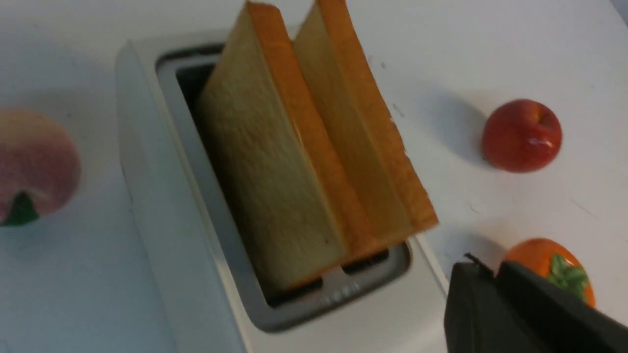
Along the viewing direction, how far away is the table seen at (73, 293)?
320 millimeters
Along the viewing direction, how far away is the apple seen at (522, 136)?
460 millimeters
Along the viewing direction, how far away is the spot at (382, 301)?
212 millimeters
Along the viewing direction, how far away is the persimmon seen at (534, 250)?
406 millimeters
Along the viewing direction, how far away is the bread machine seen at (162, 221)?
260 millimeters
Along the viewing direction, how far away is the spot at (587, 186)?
561 millimeters
